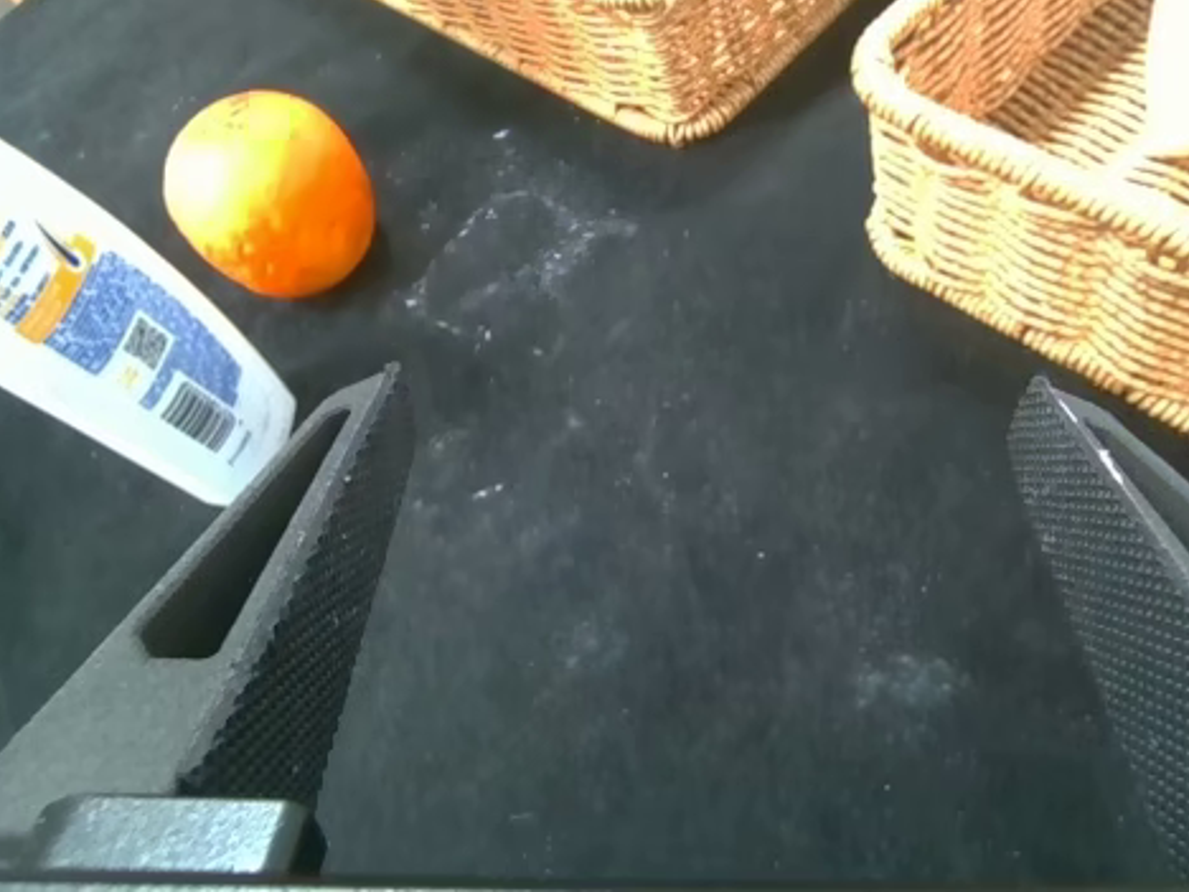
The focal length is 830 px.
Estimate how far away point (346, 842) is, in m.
0.23
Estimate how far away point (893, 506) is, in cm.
23.0
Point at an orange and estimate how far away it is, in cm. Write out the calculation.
Position in the image: (268, 191)
Edge pixels: (207, 260), (339, 127)
Span in pixels = √((339 - 207)² + (260 - 127)²) = 187 px
Physical span ≈ 7.1 cm
Distance from the camera = focal length · physical span / span in pixels = 830 · 7.1 / 187 = 31.5 cm
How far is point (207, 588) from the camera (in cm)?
8.8
